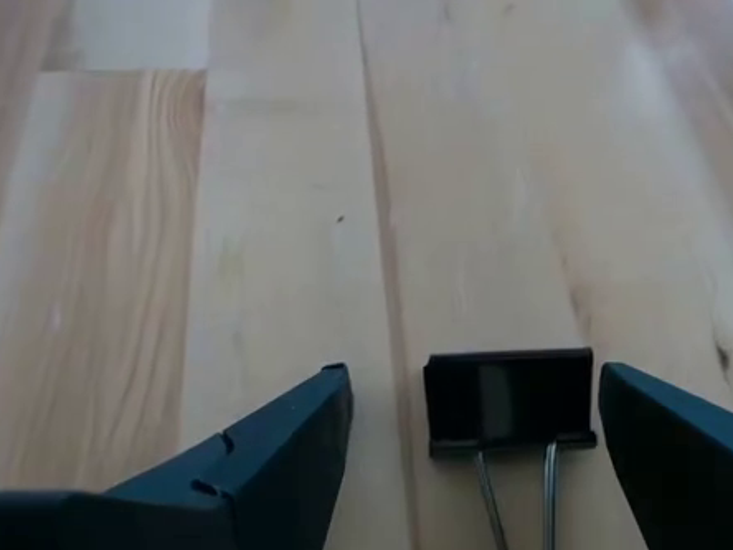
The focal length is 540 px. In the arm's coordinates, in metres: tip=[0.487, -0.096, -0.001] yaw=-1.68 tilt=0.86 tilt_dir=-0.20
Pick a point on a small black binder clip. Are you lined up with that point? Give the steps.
Small black binder clip: pixel (509, 398)
Spot straight below the gripper: (477, 391)
Offset right in the picture ≈ 0.004 m
Offset up in the picture ≈ -0.004 m
Picture right, in the arm's axes = (cos(yaw), sin(yaw)) = (cos(-1.68), sin(-1.68)) = (-0.109, -0.994)
Picture up, in the arm's axes = (-sin(yaw), cos(yaw)) = (0.994, -0.109)
Move = offset right × picture right + offset up × picture up = 0.004 × (-0.109, -0.994) + (-0.004) × (0.994, -0.109) = (-0.004, -0.004) m
New position = tip + move = (0.487, -0.096) + (-0.004, -0.004) = (0.483, -0.100) m
Length of the move = √((-0.004)² + (-0.004)²) = 0.006 m
Lined up (within 0.02 m)? 0.006 < 0.02, so yes
